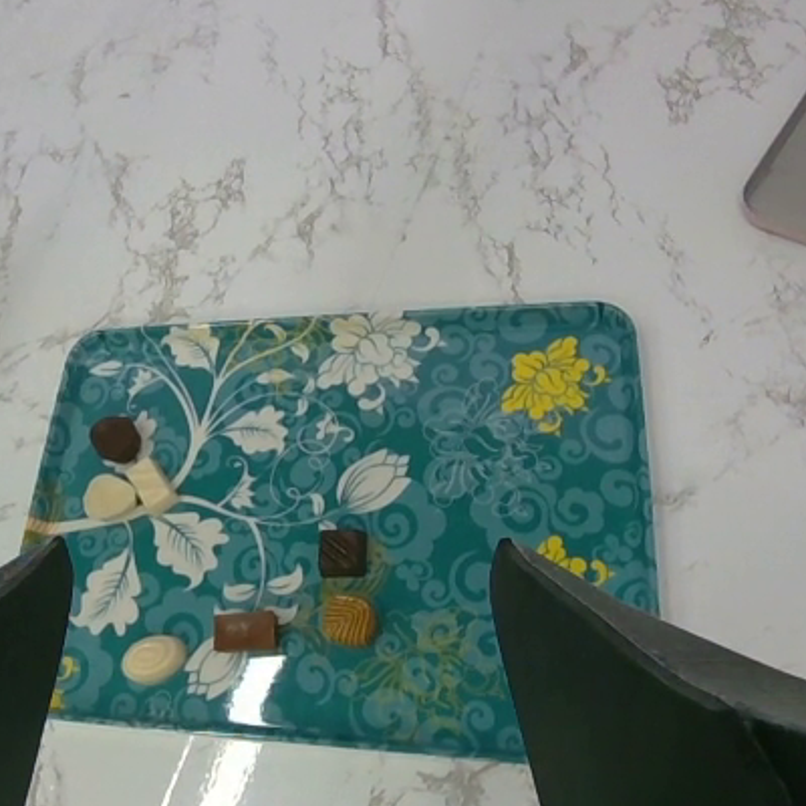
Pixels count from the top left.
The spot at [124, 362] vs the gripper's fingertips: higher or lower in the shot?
higher
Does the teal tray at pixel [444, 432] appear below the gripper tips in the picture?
no
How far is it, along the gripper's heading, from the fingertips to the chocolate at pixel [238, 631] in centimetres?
13
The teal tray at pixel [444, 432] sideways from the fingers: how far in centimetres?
right by 10
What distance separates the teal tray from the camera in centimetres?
48
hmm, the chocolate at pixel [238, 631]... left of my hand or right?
left
